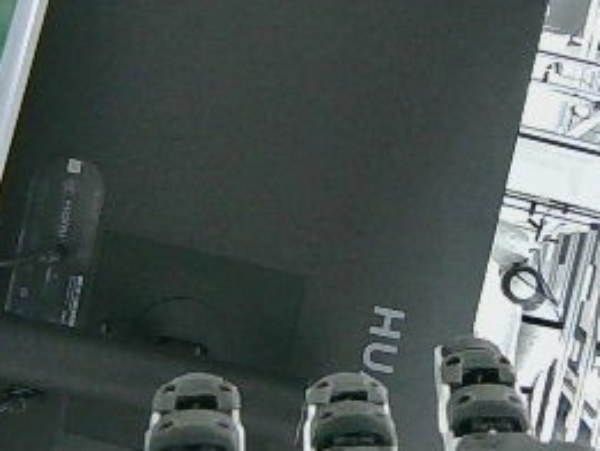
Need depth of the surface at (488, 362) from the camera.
8.6in.
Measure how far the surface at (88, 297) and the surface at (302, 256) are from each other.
5.1in.
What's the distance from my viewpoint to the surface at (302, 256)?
24.1in.
